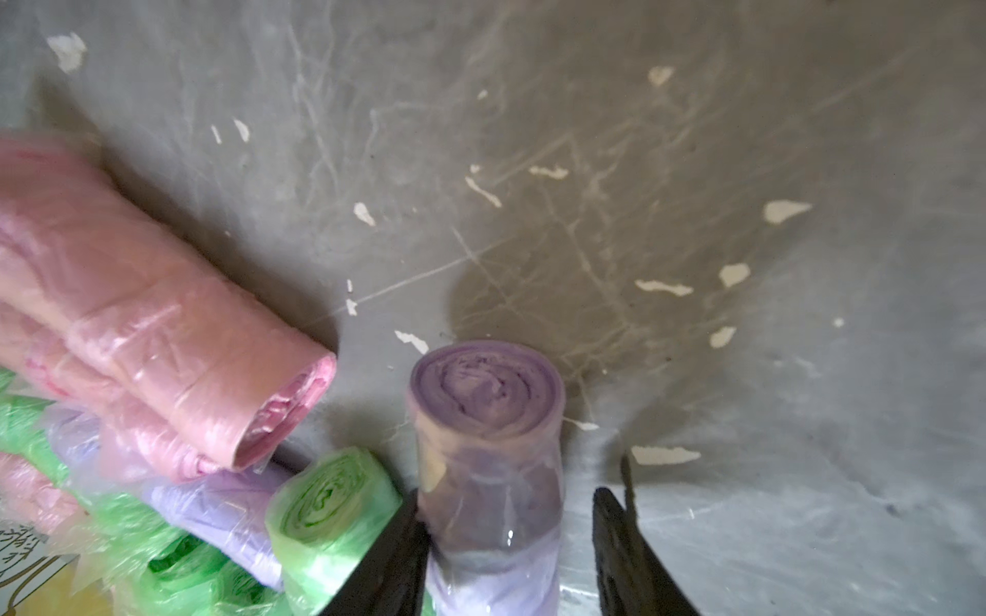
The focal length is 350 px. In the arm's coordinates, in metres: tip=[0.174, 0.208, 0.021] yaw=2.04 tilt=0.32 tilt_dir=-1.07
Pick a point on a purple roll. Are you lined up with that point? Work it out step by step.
Purple roll: at (488, 390)
Going straight down, the gripper lands at: (506, 507)
Offset right in the image: about -0.004 m
Offset up in the image: about 0.037 m
Image right, in the arm's axes = (cos(yaw), sin(yaw)) = (cos(2.04), sin(2.04)) = (-0.452, 0.892)
Image up, in the arm's axes = (-sin(yaw), cos(yaw)) = (-0.892, -0.452)
Move = offset right * image right + offset up * image up = -0.004 * (-0.452, 0.892) + 0.037 * (-0.892, -0.452) = (-0.031, -0.020) m
Goal = tip + move = (0.174, 0.208) + (-0.031, -0.020) = (0.143, 0.188) m
Distance to move = sqrt((-0.031)^2 + (-0.020)^2) = 0.037 m
Lined up (within 0.02 m)? 0.037 >= 0.02, so no
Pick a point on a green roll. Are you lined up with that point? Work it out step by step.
Green roll: at (330, 512)
Going straight down, the gripper lands at: (506, 507)
Offset right in the image: about -0.054 m
Offset up in the image: about -0.013 m
Image right, in the arm's axes = (cos(yaw), sin(yaw)) = (cos(2.04), sin(2.04)) = (-0.452, 0.892)
Image up, in the arm's axes = (-sin(yaw), cos(yaw)) = (-0.892, -0.452)
Move = offset right * image right + offset up * image up = -0.054 * (-0.452, 0.892) + (-0.013) * (-0.892, -0.452) = (0.036, -0.042) m
Goal = tip + move = (0.174, 0.208) + (0.036, -0.042) = (0.210, 0.166) m
Distance to move = sqrt(0.036^2 + (-0.042)^2) = 0.055 m
Lined up (within 0.02 m)? 0.055 >= 0.02, so no
